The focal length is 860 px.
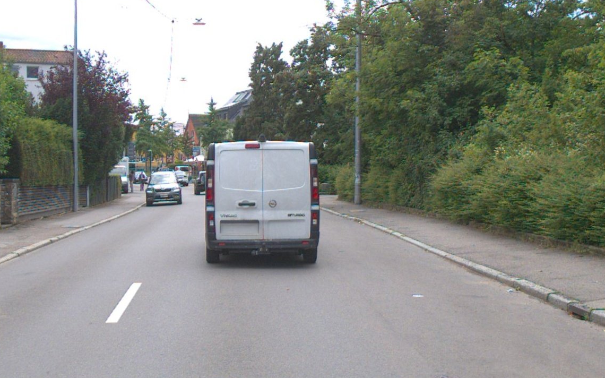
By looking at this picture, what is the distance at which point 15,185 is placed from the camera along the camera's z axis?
23616 millimetres

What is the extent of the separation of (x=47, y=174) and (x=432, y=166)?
12.2 meters

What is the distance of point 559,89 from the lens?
23.9 m

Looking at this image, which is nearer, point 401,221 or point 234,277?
point 234,277

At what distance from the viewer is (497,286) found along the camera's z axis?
12.2m

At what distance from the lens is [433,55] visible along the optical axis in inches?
1083

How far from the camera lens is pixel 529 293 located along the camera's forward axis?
11669 mm

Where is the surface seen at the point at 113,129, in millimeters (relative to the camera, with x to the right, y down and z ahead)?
(-8547, -2544, 38307)

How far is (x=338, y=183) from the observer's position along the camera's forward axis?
44.0m

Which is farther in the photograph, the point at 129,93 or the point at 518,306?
the point at 129,93

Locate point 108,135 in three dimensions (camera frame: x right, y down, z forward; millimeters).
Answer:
(-8790, -2301, 38357)

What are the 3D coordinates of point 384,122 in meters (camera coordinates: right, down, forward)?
(3.34, -2.61, 35.23)

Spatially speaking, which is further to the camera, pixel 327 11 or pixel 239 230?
pixel 327 11

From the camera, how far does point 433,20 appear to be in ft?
92.1

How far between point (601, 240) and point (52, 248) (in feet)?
36.9

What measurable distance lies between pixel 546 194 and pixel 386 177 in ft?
53.4

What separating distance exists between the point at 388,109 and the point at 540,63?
21.3 ft

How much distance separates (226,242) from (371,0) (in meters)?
20.1

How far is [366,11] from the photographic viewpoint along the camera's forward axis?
119 ft

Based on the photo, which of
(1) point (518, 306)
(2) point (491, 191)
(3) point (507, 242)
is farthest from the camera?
(2) point (491, 191)

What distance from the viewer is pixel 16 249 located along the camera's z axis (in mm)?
17304

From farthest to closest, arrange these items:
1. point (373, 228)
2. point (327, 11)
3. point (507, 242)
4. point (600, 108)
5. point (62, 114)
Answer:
point (62, 114) > point (327, 11) > point (373, 228) > point (507, 242) > point (600, 108)

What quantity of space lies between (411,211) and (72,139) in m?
13.5
